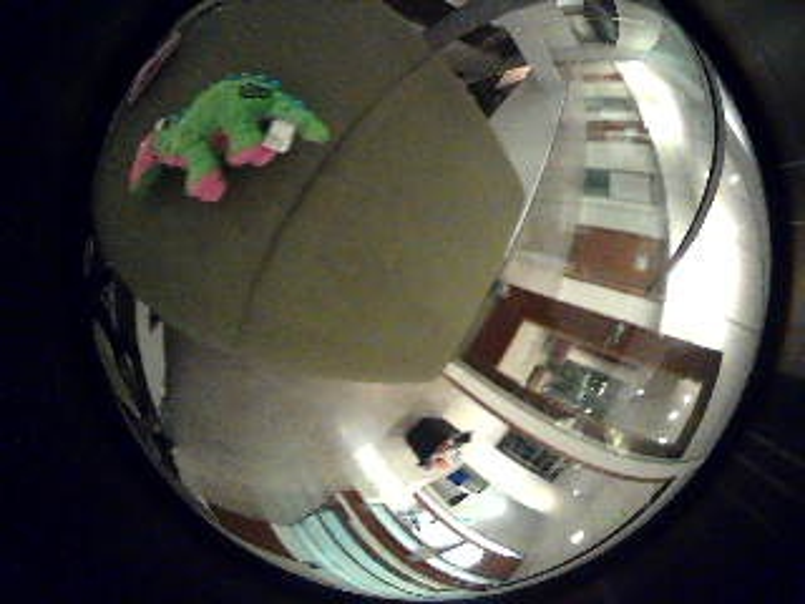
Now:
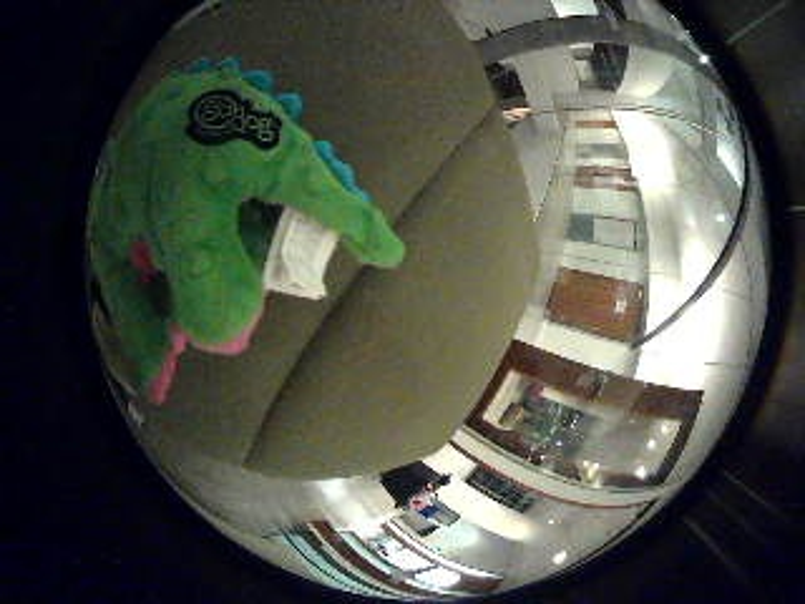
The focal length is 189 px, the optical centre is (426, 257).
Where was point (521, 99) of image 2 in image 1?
[518, 58]
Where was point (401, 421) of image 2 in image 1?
[374, 309]
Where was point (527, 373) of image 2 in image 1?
[547, 326]
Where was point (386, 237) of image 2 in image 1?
[316, 123]
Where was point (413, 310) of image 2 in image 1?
[365, 195]
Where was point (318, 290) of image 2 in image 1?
[286, 147]
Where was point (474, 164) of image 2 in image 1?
[408, 97]
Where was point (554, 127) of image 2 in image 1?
[556, 82]
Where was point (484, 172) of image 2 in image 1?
[420, 101]
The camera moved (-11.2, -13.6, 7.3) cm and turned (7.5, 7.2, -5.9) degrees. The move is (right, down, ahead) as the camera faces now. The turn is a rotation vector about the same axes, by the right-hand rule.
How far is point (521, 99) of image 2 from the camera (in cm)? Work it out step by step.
Same point in image 1: (518, 58)
Lens distortion: too large to triangulate
Depth by eye ≈ 386.7 cm
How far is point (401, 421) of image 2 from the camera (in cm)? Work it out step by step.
Same point in image 1: (374, 309)
Lens distortion: too large to triangulate
Depth by eye ≈ 24.2 cm
